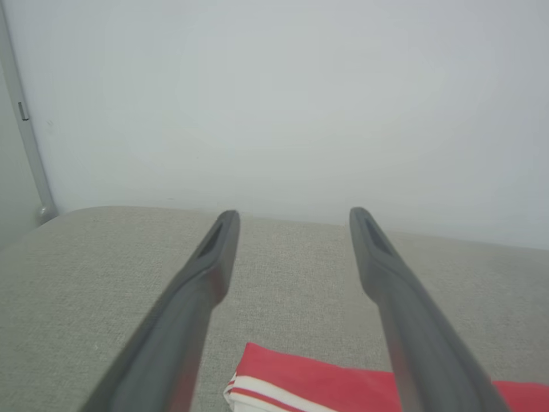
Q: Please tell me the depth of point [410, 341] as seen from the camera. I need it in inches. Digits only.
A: 2.3
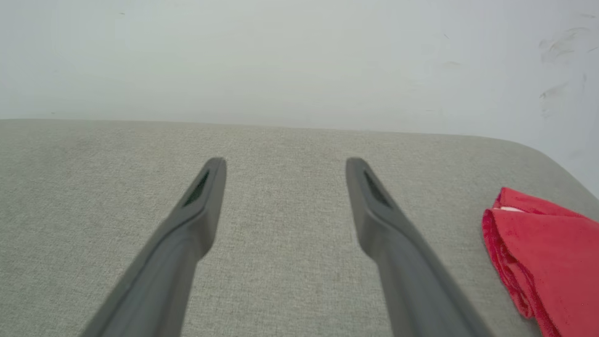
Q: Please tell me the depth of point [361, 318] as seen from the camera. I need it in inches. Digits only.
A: 9.4
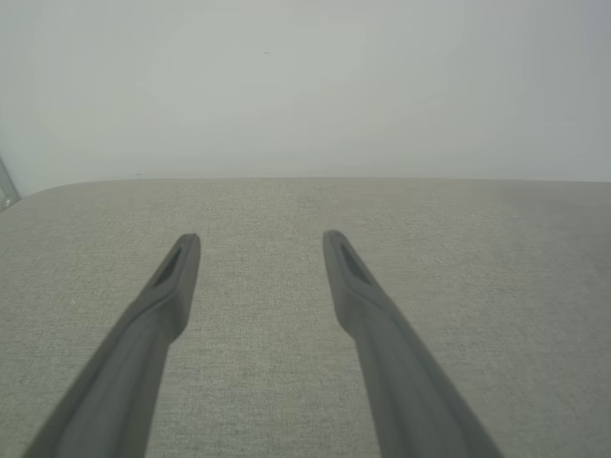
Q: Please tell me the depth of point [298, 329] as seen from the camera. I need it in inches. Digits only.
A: 9.6
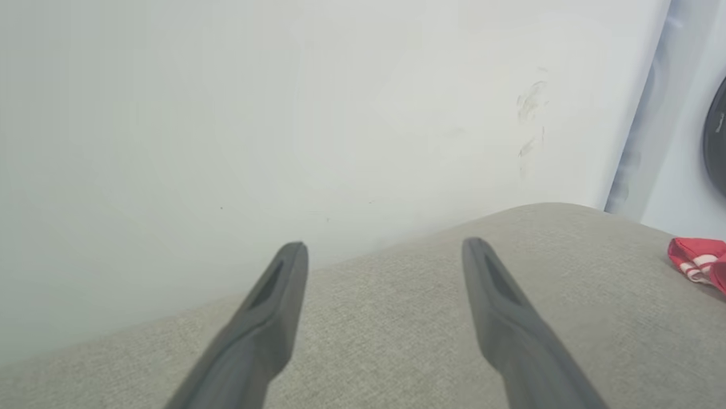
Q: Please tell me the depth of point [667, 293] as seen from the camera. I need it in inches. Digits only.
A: 11.6
